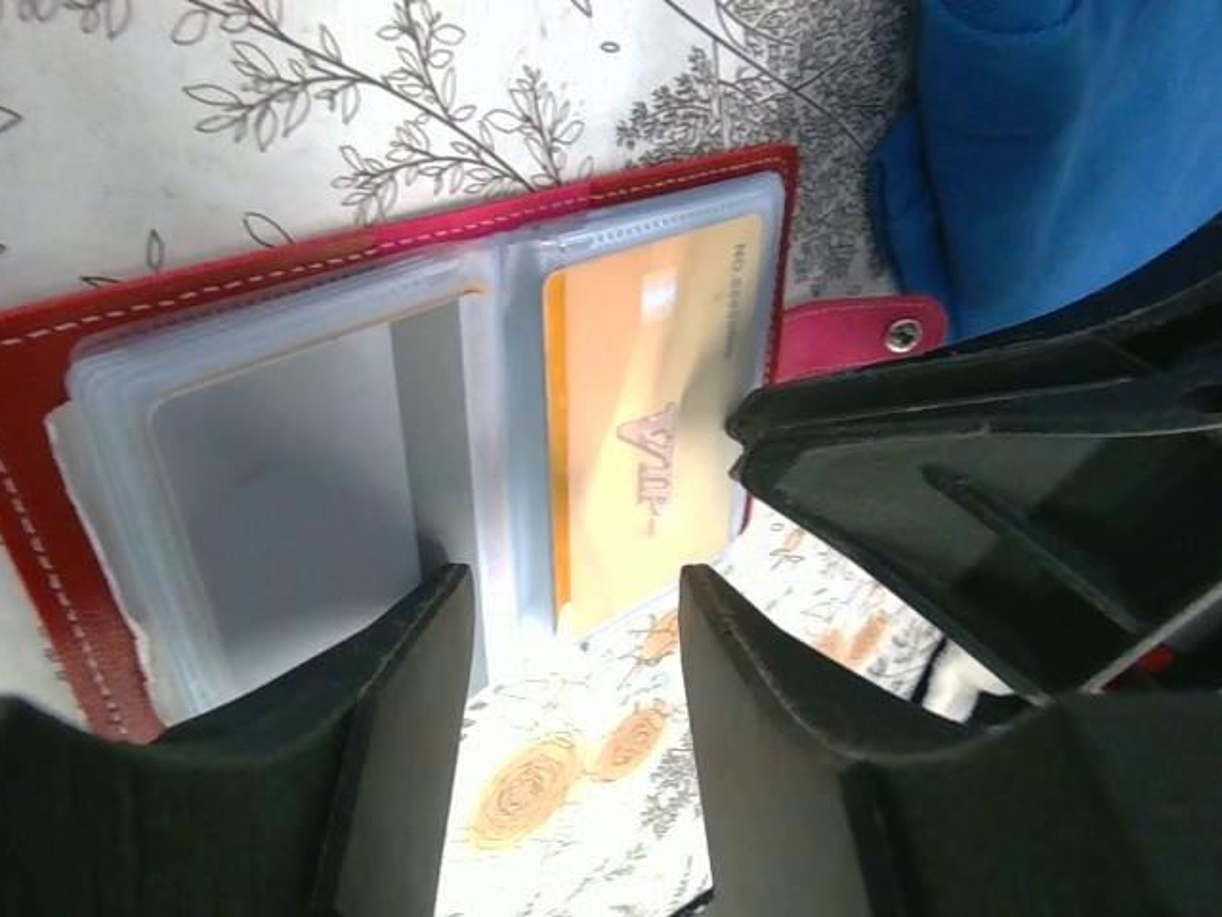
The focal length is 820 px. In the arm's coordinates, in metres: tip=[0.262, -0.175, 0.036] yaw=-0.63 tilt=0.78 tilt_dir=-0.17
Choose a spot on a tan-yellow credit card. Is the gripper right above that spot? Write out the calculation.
Tan-yellow credit card: pixel (650, 306)
Where the gripper would land: (527, 533)
Error right in the image ~ 0.029 m
Error up in the image ~ 0.040 m
Image right, in the arm's axes = (cos(yaw), sin(yaw)) = (cos(-0.63), sin(-0.63)) = (0.808, -0.589)
Image up, in the arm's axes = (-sin(yaw), cos(yaw)) = (0.589, 0.808)
Move = error right * image right + error up * image up = 0.029 * (0.808, -0.589) + 0.040 * (0.589, 0.808) = (0.047, 0.015) m
Goal = tip + move = (0.262, -0.175) + (0.047, 0.015) = (0.309, -0.160) m
Length of the move = sqrt(0.047**2 + 0.015**2) = 0.049 m
Lined up (within 0.02 m)? 0.049 >= 0.02, so no
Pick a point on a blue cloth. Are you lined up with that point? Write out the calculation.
Blue cloth: pixel (1112, 109)
Where the gripper would land: (527, 533)
Error right in the image ~ 0.170 m
Error up in the image ~ 0.064 m
Image right, in the arm's axes = (cos(yaw), sin(yaw)) = (cos(-0.63), sin(-0.63)) = (0.808, -0.589)
Image up, in the arm's axes = (-sin(yaw), cos(yaw)) = (0.589, 0.808)
Move = error right * image right + error up * image up = 0.170 * (0.808, -0.589) + 0.064 * (0.589, 0.808) = (0.175, -0.048) m
Goal = tip + move = (0.262, -0.175) + (0.175, -0.048) = (0.437, -0.223) m
Length of the move = sqrt(0.175**2 + (-0.048)**2) = 0.181 m
Lined up (within 0.02 m)? 0.181 >= 0.02, so no
